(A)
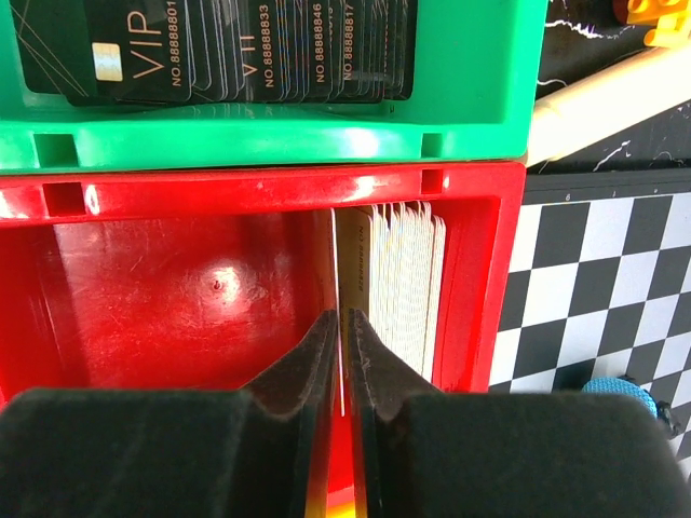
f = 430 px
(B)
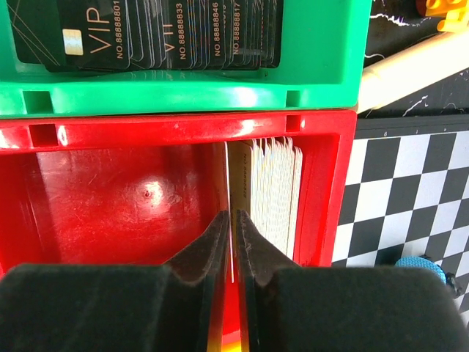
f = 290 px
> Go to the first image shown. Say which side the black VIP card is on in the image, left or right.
left
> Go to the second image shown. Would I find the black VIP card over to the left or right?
left
